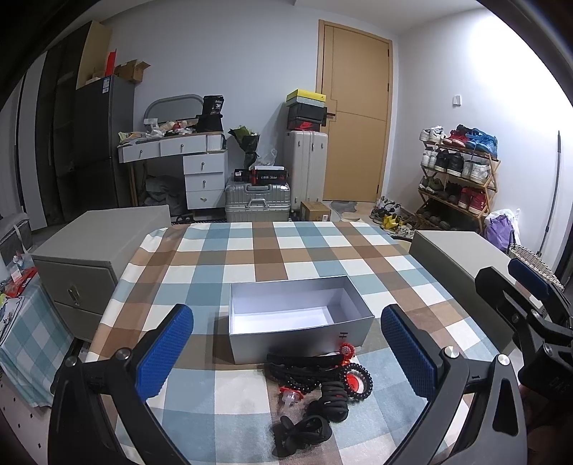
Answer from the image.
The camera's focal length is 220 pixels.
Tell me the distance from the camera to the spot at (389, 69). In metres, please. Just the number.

1.71

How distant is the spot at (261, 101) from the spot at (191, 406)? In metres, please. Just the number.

2.22

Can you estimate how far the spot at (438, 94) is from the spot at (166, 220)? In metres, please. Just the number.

2.26

